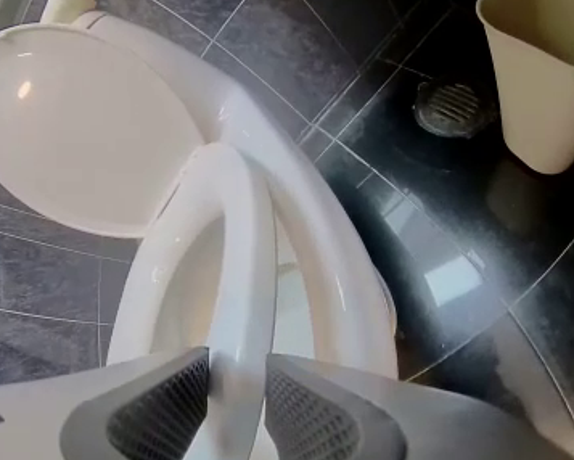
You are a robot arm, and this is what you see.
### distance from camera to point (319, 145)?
about 740 millimetres

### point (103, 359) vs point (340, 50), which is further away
point (340, 50)

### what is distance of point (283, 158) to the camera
about 271 millimetres

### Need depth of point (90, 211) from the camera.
about 365 millimetres

